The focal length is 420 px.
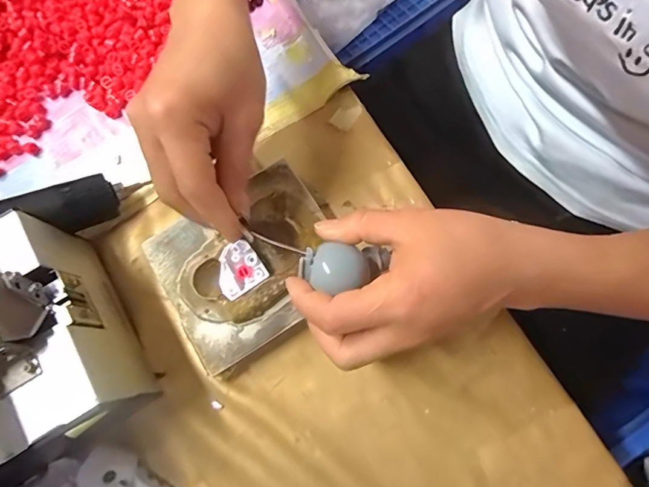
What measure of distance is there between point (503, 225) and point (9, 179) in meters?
0.367

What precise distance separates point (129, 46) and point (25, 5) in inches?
3.66

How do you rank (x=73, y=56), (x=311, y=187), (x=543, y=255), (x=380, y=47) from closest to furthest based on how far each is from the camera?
(x=543, y=255) < (x=311, y=187) < (x=73, y=56) < (x=380, y=47)

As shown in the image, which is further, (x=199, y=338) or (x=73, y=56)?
(x=73, y=56)

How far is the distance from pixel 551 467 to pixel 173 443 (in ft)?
0.793

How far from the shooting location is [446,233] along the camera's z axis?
0.215 meters

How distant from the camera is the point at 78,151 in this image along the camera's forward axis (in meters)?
0.339

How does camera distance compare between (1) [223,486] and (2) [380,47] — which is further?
(2) [380,47]

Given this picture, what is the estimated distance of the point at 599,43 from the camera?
20.8 centimetres

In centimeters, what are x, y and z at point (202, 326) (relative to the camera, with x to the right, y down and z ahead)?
(-7.9, 5.4, 27.5)

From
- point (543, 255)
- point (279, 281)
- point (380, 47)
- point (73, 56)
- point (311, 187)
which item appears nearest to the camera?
point (543, 255)

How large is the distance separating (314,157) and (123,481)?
0.253 metres

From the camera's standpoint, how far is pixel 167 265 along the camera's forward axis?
11.23 inches

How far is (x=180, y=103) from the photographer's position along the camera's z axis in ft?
0.636

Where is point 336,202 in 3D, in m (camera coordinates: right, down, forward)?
(0.009, -0.030, 0.313)

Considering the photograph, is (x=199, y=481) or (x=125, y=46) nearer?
(x=199, y=481)

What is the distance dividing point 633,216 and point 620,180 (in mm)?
32

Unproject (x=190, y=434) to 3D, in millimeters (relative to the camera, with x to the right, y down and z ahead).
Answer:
(-90, 127, 282)

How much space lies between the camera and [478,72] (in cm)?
36.0

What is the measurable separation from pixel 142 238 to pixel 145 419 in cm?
12.6

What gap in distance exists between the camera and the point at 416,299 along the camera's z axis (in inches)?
7.82

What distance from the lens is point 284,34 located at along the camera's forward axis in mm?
350

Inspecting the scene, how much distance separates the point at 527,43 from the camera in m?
0.304
